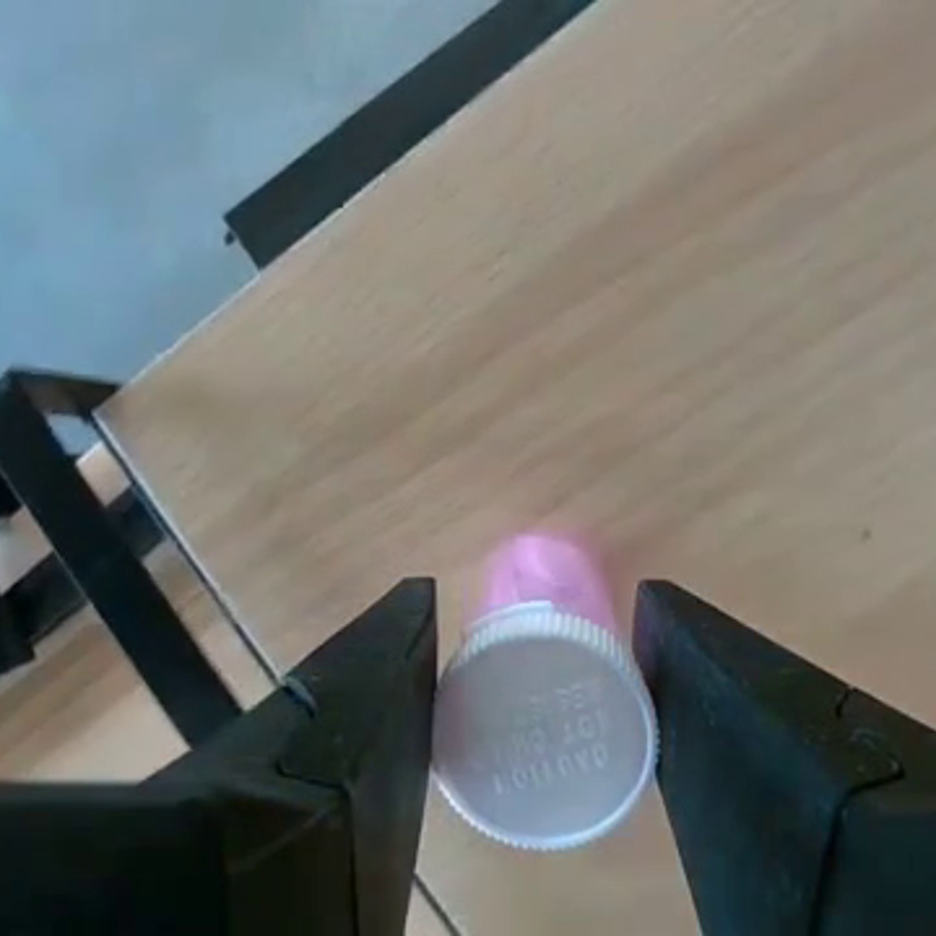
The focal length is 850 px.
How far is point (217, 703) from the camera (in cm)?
13.2
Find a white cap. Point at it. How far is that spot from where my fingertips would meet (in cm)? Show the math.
Where the fingertips would meet: pixel (551, 621), depth: about 11.0 cm
White cap: pixel (547, 726), depth: about 9.3 cm
Ahead = object depth - fingertip depth = 9.3 - 11.0 = -1.7 cm
Right of the fingertips: about -0.2 cm
Down from the fingertips: about 0.9 cm
Straight-line distance = sqrt(ahead^2 + right^2 + down^2) = sqrt((-1.7)^2 + (-0.2)^2 + 0.9^2) = 1.9 cm
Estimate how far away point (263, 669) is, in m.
0.164
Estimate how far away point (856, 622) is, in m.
0.148
